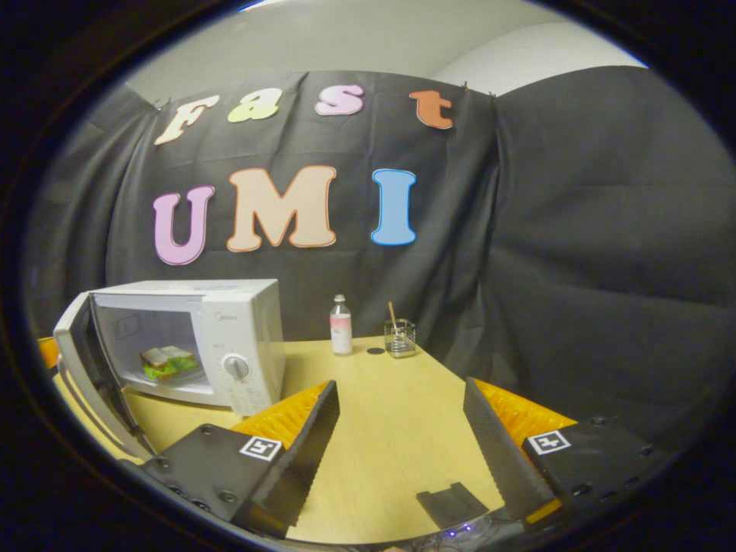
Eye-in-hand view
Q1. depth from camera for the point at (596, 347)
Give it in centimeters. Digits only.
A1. 50.0

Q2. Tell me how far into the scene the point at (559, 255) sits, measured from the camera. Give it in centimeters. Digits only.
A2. 64.0

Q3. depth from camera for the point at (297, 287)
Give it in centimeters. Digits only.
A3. 76.8

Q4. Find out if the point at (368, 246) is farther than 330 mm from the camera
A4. Yes

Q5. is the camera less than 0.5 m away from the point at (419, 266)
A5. No

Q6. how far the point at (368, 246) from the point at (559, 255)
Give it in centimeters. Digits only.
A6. 65.1

